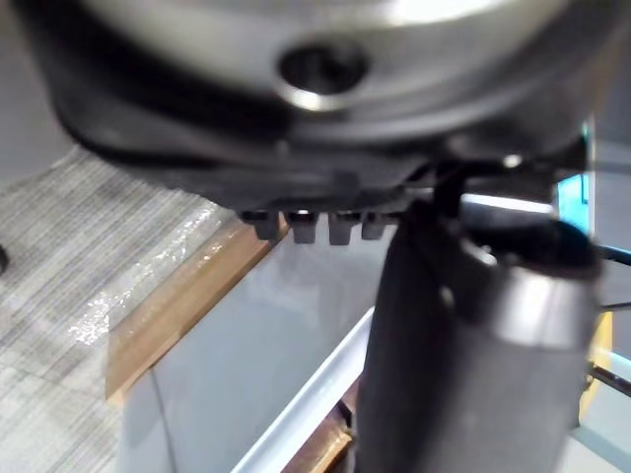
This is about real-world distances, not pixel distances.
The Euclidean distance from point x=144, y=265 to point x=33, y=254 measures seven inches.
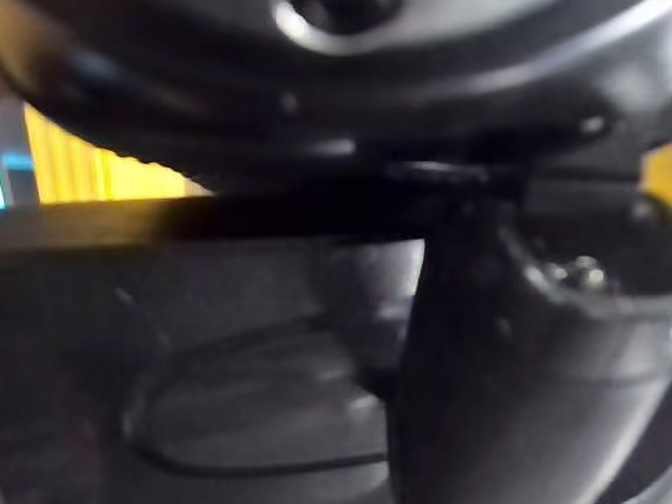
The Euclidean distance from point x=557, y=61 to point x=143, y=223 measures three inches.
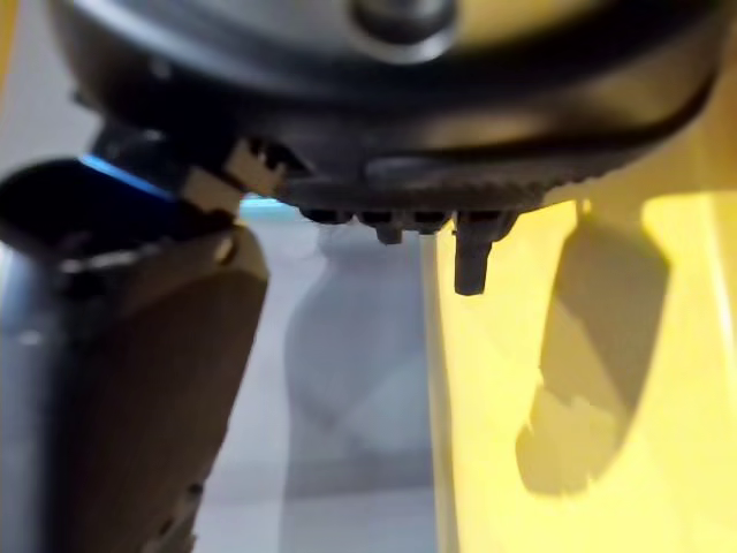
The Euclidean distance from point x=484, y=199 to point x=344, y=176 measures one inch.
